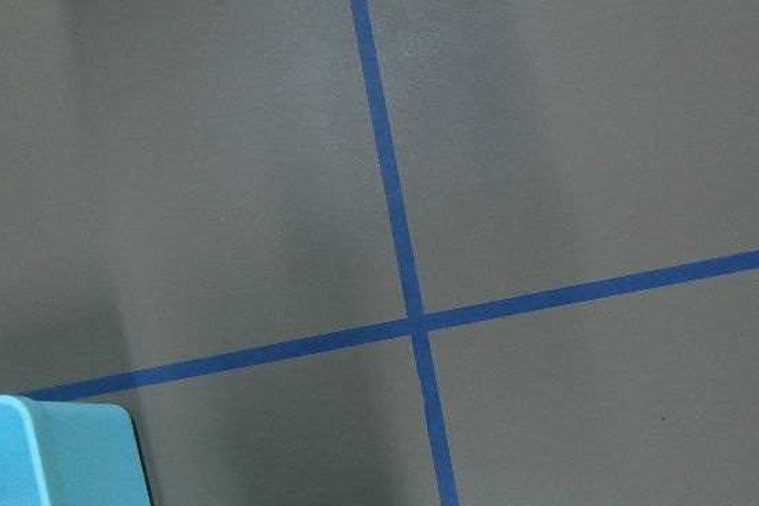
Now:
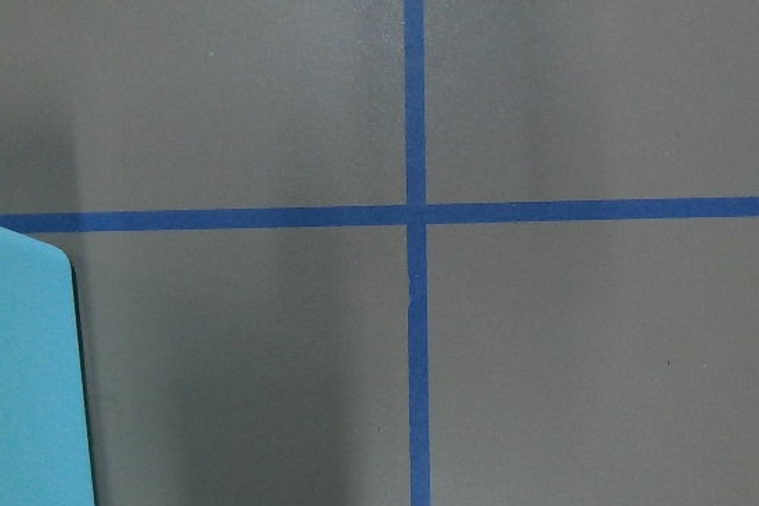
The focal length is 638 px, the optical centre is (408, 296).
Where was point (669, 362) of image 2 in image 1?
[665, 419]
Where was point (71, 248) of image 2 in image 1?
[129, 403]
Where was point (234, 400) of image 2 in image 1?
out of view
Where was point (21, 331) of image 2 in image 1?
[101, 489]
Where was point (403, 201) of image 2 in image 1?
[404, 315]
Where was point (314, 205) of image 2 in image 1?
[329, 331]
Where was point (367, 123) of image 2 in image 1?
[362, 254]
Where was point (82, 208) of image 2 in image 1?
[133, 367]
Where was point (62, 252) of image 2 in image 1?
[122, 408]
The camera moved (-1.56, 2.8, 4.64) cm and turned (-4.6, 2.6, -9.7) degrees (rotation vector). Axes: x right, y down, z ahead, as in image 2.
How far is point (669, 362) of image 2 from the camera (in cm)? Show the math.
In image 1: (665, 419)
Lens distortion: small
Corrected for the turn = (665, 419) rotated by (4.6, -2.6, 9.7) degrees = (609, 403)
Shift in x = 609 − 669 = -60 px
Pixels from centre = 609 − 408 = 201 px
Depth = (focal length × move right − pixels from centre × move ahead) / shift = (638 × (-1.56) − 201 × 4.64) / (-60) = (-995.28 − 932.64) / (-60) = -1927.92 / (-60) = 32.1 cm
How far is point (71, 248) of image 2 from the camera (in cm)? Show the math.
In image 1: (129, 403)
Lens distortion: small
Corrected for the turn = (129, 403) rotated by (4.6, -2.6, 9.7) degrees = (86, 301)
Shift in y = 301 − 248 = 53 px
Pixels from centre = 301 − 296 = 5 px
Depth = (focal length × move down − pixels from centre × move ahead) / shift = (638 × 2.8 − 5 × 4.64) / 53 = (1786.4 − 23.2) / 53 = 1763.2 / 53 = 33.3 cm
